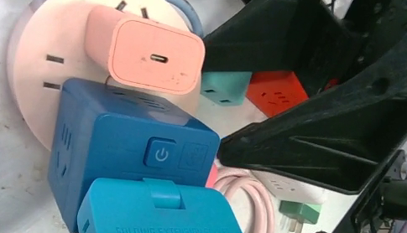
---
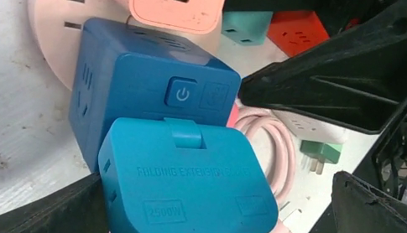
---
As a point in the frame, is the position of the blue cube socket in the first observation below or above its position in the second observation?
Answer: Below
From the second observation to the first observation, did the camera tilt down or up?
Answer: Up
